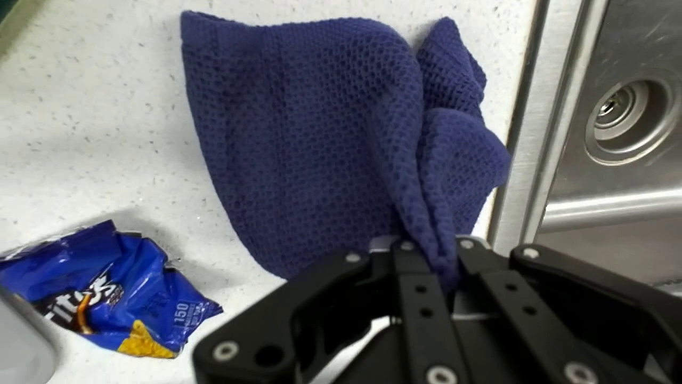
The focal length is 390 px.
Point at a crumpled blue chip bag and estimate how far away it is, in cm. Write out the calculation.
Pixel: (127, 293)
Edge pixels: (33, 245), (195, 329)
Apparent size = √((195 − 33)² + (329 − 245)²) = 182 px
Real size ≈ 11.0 cm
Distance from the camera = focal length × real size ÷ apparent size = 390 × 11.0 ÷ 182 = 23.6 cm
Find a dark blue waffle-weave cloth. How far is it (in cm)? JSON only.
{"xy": [319, 134], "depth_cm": 18.6}
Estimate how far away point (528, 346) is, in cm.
7.7
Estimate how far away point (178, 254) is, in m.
0.300
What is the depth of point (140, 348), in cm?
27.6
